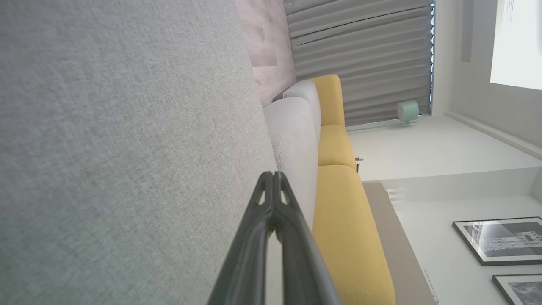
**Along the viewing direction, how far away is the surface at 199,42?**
approximately 21.1 cm

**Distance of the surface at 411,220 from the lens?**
approximately 172.6 cm

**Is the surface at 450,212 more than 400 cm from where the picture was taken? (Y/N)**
N

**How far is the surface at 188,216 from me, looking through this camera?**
approximately 17.0 cm

